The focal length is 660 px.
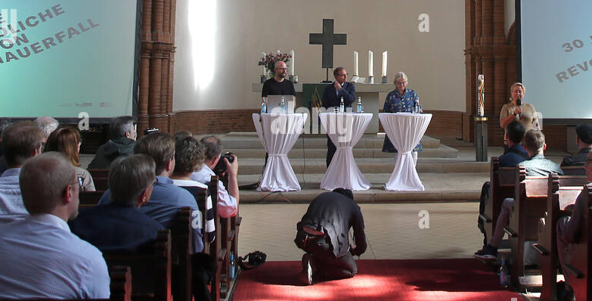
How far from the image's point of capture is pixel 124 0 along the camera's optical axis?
8545mm

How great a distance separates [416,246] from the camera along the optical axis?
17.1 ft

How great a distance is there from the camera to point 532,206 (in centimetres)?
403

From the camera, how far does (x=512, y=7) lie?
1101 centimetres

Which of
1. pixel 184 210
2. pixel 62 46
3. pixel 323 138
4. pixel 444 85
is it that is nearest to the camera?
pixel 184 210

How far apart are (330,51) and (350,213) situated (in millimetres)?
7049

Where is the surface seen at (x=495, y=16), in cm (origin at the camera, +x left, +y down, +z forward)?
(-342, -230, 1122)

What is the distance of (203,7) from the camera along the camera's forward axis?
41.3 feet

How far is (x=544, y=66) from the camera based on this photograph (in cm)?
857

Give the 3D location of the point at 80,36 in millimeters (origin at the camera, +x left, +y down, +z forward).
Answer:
(2692, -1422, 8309)

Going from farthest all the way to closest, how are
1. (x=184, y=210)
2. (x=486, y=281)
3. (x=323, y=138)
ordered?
(x=323, y=138), (x=486, y=281), (x=184, y=210)

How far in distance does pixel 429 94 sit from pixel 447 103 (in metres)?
0.50

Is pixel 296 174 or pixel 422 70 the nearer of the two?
pixel 296 174

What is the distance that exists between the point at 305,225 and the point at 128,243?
6.04 ft

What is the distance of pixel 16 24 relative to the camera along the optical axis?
7804 millimetres

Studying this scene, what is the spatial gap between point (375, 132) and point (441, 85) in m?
3.11

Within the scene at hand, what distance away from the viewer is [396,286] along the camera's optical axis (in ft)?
13.3

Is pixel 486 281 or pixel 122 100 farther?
pixel 122 100

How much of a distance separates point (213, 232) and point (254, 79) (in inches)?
405

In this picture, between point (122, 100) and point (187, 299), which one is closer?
point (187, 299)

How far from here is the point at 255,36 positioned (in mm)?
13378

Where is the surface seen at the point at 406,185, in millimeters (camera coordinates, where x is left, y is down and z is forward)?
(-1290, 411, 7643)

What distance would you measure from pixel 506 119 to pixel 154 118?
5.81 metres
